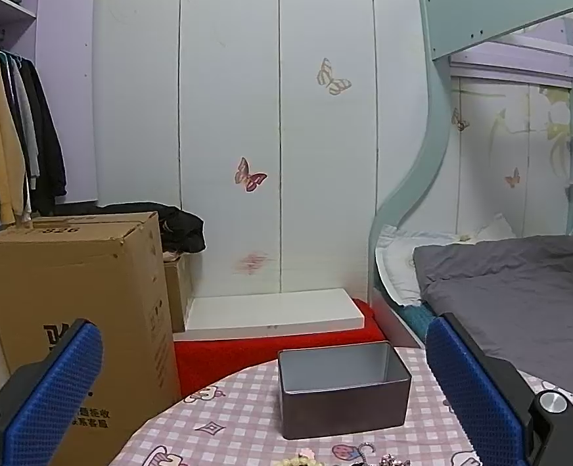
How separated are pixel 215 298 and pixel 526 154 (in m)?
1.563

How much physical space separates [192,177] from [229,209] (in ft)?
0.639

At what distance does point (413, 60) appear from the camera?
1.534 metres

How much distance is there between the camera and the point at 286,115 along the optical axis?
1.538 meters

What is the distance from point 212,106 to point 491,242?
1.215 metres

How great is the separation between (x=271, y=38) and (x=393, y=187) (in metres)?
0.780

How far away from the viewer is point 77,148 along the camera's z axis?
1.400 m

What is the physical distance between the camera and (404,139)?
5.267 ft

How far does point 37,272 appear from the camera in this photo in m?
0.853

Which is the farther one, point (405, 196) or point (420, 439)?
point (405, 196)

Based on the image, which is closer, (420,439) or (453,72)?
(420,439)

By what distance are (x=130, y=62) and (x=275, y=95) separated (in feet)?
1.958

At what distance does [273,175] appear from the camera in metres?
1.586

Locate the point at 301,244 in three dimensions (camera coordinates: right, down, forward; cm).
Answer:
(6.3, 4.5, 166.1)

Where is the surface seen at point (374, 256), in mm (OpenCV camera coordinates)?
(360, 99, 1648)

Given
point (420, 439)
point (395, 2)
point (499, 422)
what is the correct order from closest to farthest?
point (499, 422) < point (420, 439) < point (395, 2)

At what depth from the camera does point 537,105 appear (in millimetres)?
1623

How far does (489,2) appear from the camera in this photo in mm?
1015

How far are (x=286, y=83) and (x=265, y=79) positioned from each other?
8.4 centimetres

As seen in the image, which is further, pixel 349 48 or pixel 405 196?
pixel 405 196

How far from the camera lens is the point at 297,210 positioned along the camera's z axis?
1628 mm

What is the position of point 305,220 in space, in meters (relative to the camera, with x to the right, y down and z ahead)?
(0.075, -0.051, 1.640)

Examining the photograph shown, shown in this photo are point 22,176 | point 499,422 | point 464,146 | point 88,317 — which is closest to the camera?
point 499,422
